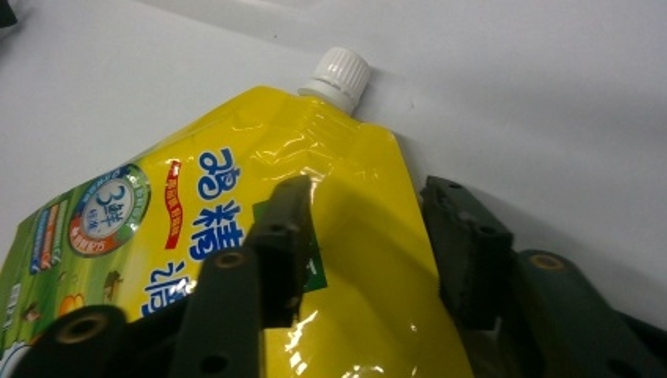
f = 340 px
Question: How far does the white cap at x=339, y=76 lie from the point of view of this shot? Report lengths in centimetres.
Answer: about 13.4 cm

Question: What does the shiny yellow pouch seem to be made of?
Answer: It seems to be made of flexible plastic film.

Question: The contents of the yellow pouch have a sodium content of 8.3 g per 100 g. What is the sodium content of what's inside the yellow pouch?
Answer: 8.3 g per 100 g

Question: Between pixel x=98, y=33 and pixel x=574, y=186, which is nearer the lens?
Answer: pixel x=574, y=186

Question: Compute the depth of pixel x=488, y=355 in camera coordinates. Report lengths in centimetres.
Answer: about 8.4 cm

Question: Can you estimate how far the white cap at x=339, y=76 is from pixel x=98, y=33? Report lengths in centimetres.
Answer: about 21.7 cm

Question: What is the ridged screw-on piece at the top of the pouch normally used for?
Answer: It is used to seal the pouch and can be twisted off to let the contents out.

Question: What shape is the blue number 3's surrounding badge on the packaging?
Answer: Round, like a circle

